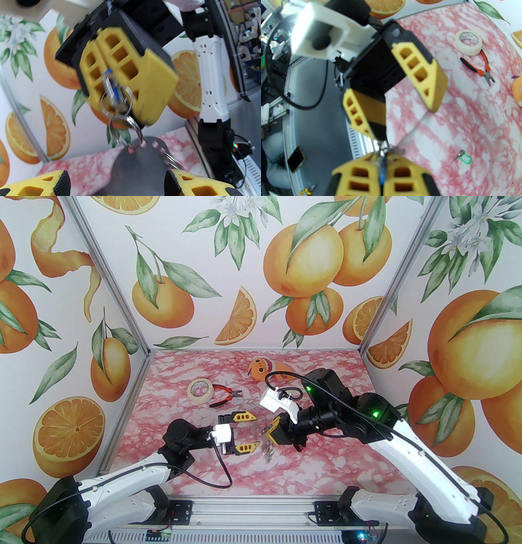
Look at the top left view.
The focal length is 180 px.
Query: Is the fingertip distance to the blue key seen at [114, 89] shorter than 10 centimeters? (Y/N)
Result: Y.
